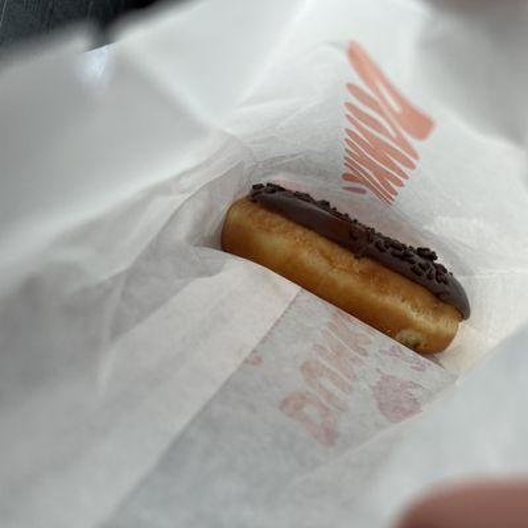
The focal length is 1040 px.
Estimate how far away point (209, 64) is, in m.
0.256
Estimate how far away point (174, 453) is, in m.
0.278
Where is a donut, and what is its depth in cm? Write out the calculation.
Location: (347, 265)
Opposite edges: (234, 205), (458, 324)
Span in the image = √((458 − 234)² + (324 − 205)²) = 254 px
Actual span ≈ 9.0 cm
Distance = focal length × actual span ÷ span in the image = 1040 × 9.0 ÷ 254 = 36.9 cm
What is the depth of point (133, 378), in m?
0.282
